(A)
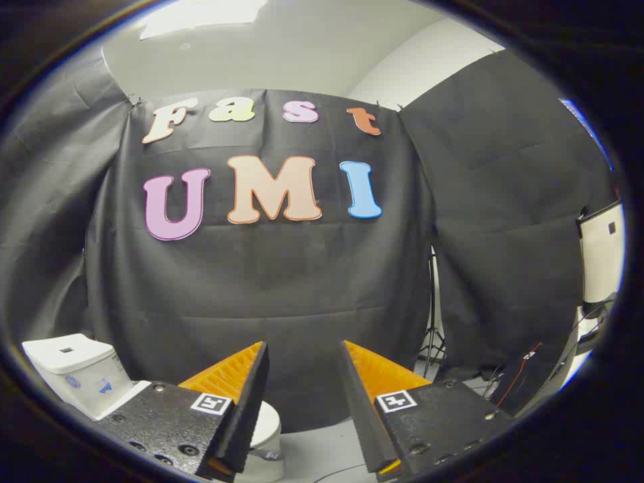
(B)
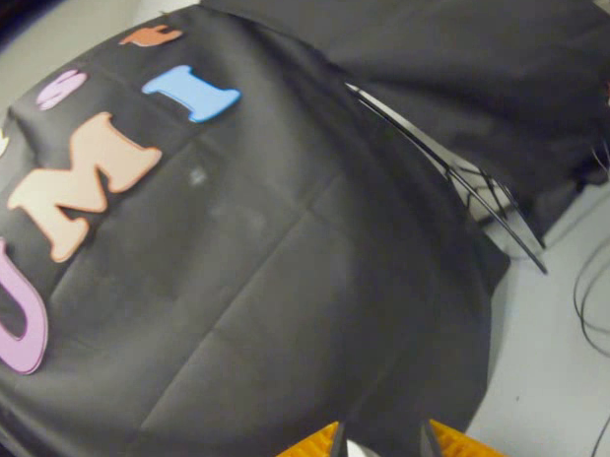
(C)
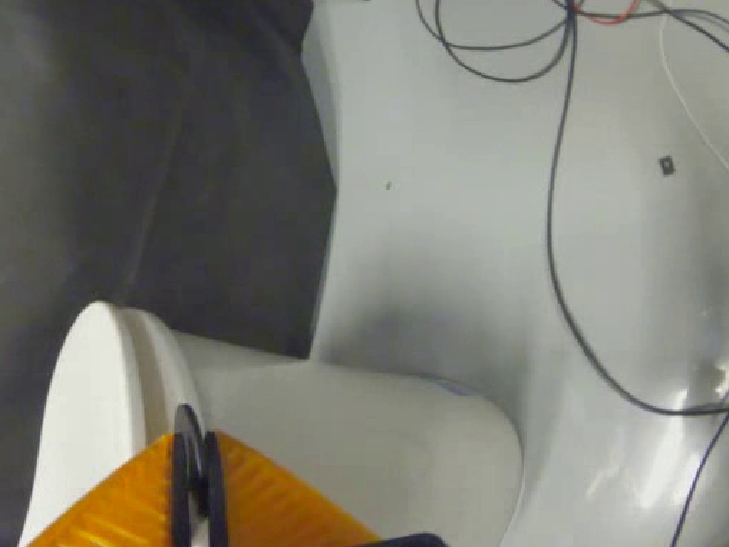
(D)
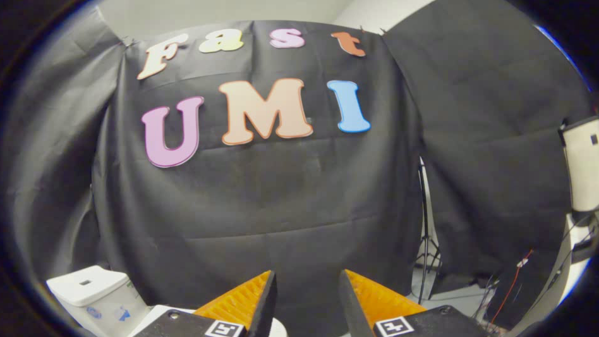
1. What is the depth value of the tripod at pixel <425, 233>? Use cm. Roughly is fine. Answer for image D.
102 cm.
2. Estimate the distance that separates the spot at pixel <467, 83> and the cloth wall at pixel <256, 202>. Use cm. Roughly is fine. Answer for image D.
132 cm.
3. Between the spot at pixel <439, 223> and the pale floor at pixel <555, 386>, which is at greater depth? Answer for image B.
The spot at pixel <439, 223>.
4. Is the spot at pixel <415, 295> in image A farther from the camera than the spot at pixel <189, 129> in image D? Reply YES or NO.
YES.
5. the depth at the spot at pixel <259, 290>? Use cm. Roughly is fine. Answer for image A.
68 cm.
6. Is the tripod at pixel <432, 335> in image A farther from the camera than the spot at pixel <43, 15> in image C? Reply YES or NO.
YES.
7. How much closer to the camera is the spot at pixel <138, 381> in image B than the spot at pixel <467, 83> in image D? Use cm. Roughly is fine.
26 cm.
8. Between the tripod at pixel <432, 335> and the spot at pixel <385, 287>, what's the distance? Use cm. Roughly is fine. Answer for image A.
64 cm.
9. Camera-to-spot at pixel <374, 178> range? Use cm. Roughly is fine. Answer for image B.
76 cm.
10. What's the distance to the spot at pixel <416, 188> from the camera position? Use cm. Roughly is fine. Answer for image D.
98 cm.
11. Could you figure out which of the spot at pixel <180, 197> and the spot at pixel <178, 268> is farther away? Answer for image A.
The spot at pixel <180, 197>.
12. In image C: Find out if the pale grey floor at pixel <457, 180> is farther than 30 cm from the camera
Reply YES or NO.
YES.
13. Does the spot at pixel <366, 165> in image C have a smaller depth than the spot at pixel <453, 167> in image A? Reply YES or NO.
YES.
